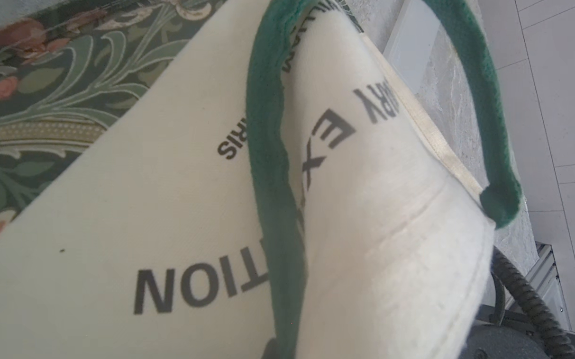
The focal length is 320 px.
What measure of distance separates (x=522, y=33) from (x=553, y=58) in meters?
0.083

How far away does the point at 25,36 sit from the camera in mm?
203

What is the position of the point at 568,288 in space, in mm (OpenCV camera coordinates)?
(706, 254, 781)

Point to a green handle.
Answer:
(470,66)

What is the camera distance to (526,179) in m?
0.785

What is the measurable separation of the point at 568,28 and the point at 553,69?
7.9 centimetres

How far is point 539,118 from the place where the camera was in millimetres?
720

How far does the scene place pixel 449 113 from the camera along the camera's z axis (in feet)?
1.789

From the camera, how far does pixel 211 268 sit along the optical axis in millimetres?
126

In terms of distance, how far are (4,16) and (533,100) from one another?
3.027ft

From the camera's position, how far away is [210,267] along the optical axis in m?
0.126

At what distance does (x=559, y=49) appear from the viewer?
650 millimetres

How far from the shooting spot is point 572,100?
659 millimetres

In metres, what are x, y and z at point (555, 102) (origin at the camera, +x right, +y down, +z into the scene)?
(0.603, -0.163, 0.685)
